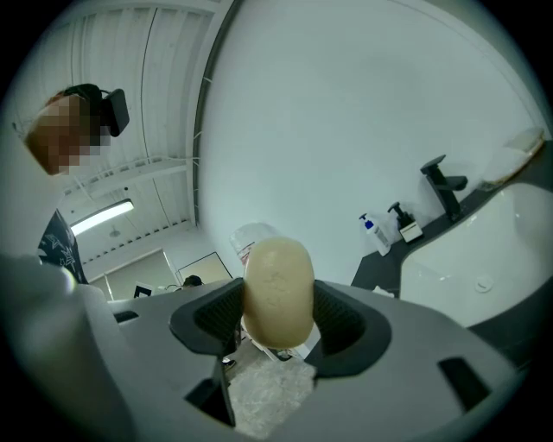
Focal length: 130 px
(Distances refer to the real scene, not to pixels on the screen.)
How distant is the spot at pixel (396, 238) from the spot at pixel (238, 144)?
About 103.6 centimetres
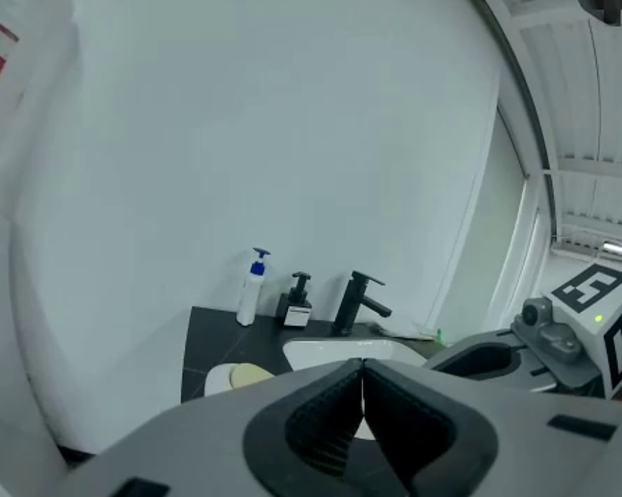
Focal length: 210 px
How distant is the spot at pixel (516, 305) from the spot at pixel (544, 183)?
About 155.0 centimetres
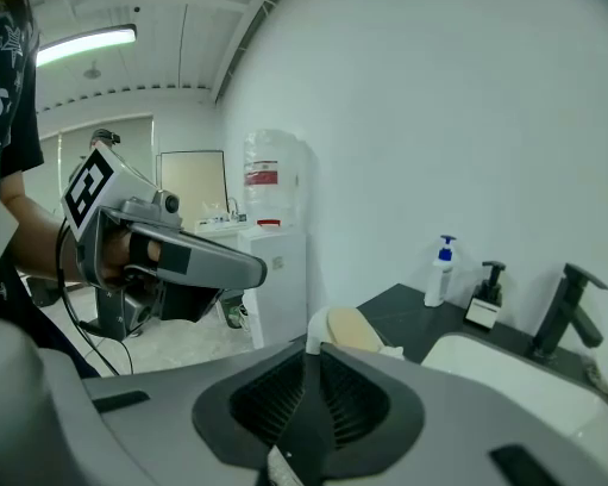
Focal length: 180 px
How distant is the spot at pixel (350, 303) from the spot at pixel (452, 163)?
About 55.5 centimetres
